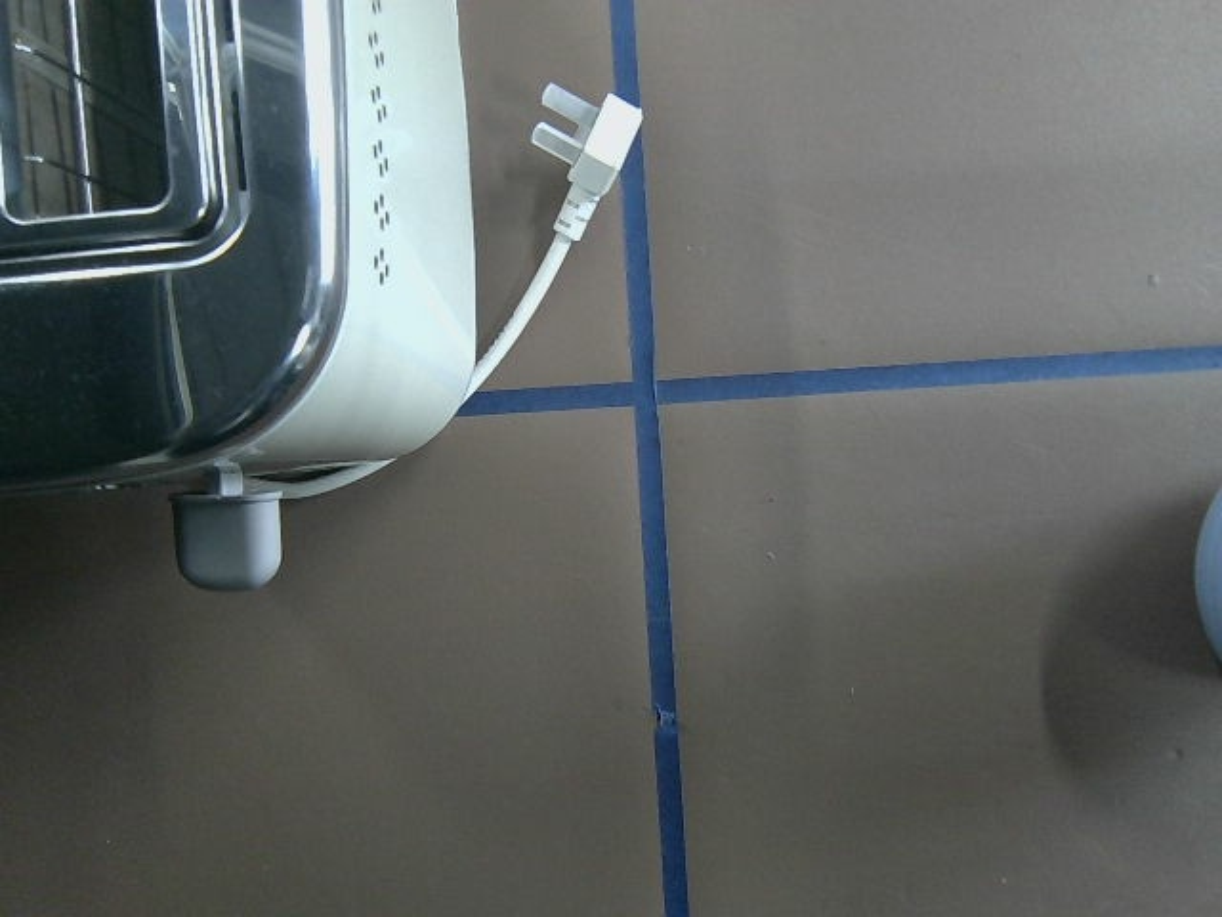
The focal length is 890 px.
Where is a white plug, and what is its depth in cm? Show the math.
Position in the image: (596, 148)
Opposite edges: (534, 141), (615, 178)
Apparent span = √((615 − 534)² + (178 − 141)²) = 89 px
True span ≈ 3.5 cm
Distance = focal length × true span ÷ apparent span = 890 × 3.5 ÷ 89 = 35.0 cm
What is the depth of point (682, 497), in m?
0.365
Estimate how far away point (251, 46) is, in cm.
18.4
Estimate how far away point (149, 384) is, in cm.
18.6
